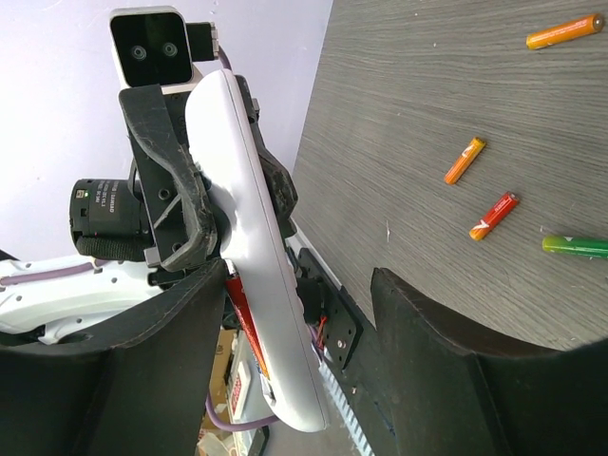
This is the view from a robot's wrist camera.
Input: pixel <443, 337> further from lens than pixel <451, 22>
Output: No.
Input: Is it pixel <50, 253> or pixel <279, 270> that's closer to the camera? Reply in plain English.
Output: Pixel <279, 270> is nearer the lens.
Input: Can you tell how far pixel <275, 352> is from the camera? Reply in plain English.
Output: Depth: 13.5 centimeters.
